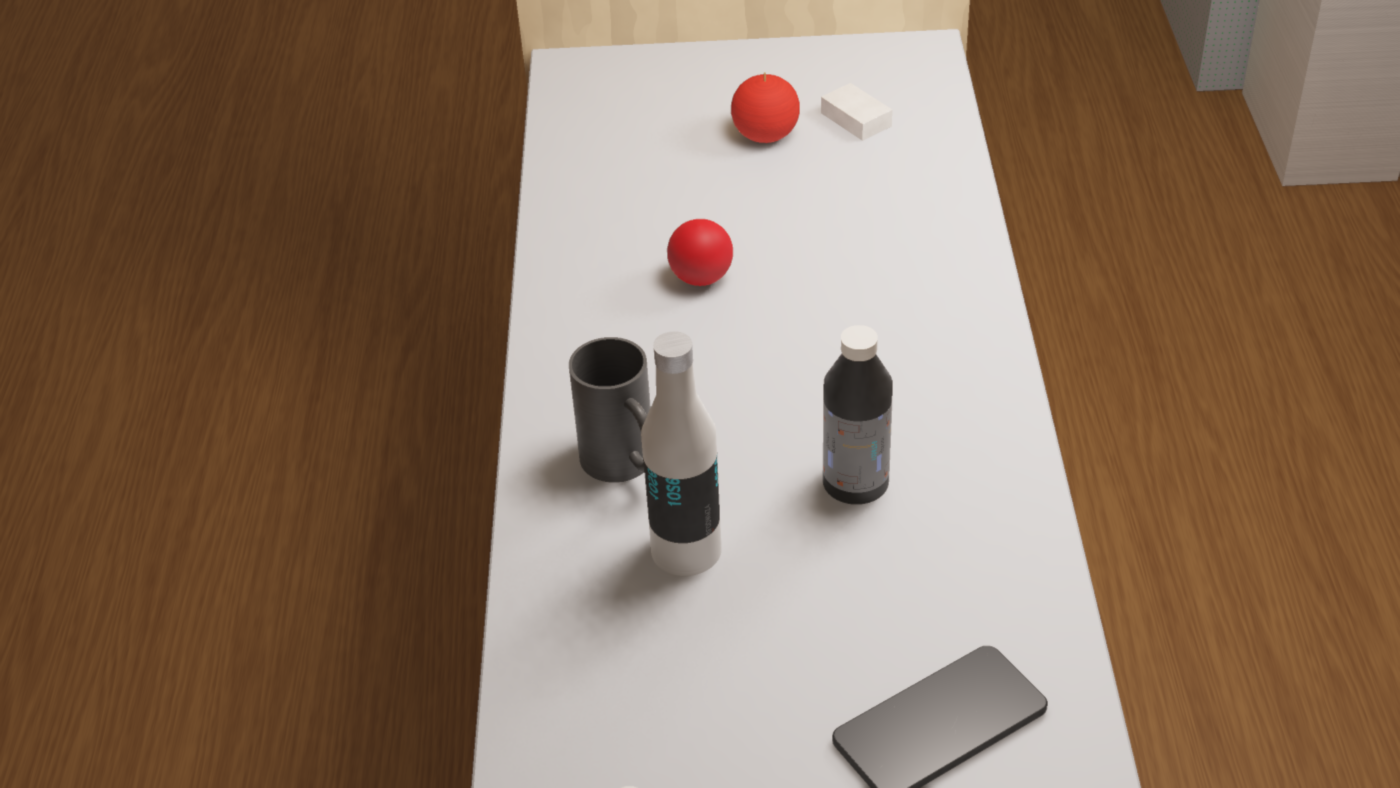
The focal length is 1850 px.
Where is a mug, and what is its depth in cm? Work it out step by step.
Location: (610, 407)
Edge pixels: (604, 337), (620, 481)
Apparent span = sqrt((620 - 604)**2 + (481 - 337)**2) = 145 px
Actual span ~ 12.8 cm
Depth = focal length * actual span / apparent span = 1850 * 12.8 / 145 = 163.3 cm
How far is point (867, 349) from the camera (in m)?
1.500
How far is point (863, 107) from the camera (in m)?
2.009
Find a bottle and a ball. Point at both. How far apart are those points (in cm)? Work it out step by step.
Bottle: at (680, 465), depth ~ 145.9 cm
Ball: at (700, 252), depth ~ 178.3 cm
Gap across the image ~ 19.4 cm
Depth gap = 178.3 - 145.9 = 32.4 cm
Straight-line distance = sqrt(gap across the image**2 + depth gap**2) = sqrt(19.4**2 + 32.4**2) = 37.8 cm
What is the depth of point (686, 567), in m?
1.540
